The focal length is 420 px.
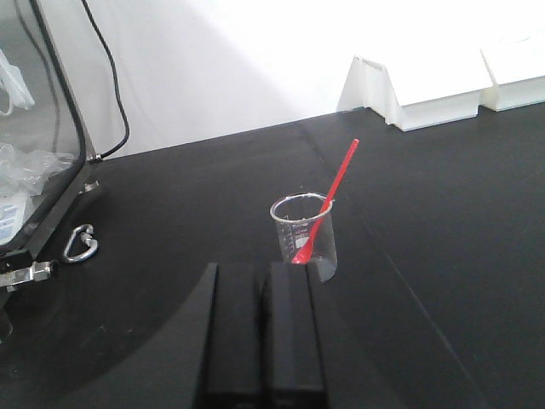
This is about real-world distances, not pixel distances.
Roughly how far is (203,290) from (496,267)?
0.358 meters

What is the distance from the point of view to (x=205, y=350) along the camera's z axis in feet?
0.257

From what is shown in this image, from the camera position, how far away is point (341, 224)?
490 mm

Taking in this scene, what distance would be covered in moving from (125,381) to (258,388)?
0.023m

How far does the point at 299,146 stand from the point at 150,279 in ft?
1.278

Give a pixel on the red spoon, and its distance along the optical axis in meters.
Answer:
(341, 173), 0.399 meters

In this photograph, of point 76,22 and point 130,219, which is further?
point 76,22

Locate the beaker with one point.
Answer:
(304, 234)

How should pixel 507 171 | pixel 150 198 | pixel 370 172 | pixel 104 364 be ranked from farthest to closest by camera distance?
pixel 150 198, pixel 370 172, pixel 507 171, pixel 104 364

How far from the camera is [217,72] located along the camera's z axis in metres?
0.858

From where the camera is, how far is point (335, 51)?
0.864 m

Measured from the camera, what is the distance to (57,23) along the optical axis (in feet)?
2.627

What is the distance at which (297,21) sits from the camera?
0.834 metres

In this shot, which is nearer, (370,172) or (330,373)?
(330,373)

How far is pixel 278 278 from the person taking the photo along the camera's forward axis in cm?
10.3

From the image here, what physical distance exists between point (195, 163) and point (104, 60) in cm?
28.0

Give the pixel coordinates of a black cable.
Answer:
[117,95]

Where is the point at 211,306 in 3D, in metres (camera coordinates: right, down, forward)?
(-0.011, 0.027, 0.094)

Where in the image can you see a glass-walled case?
(43, 145)

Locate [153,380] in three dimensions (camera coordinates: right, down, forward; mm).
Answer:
(-18, 32, 69)

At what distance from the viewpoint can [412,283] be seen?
377 millimetres
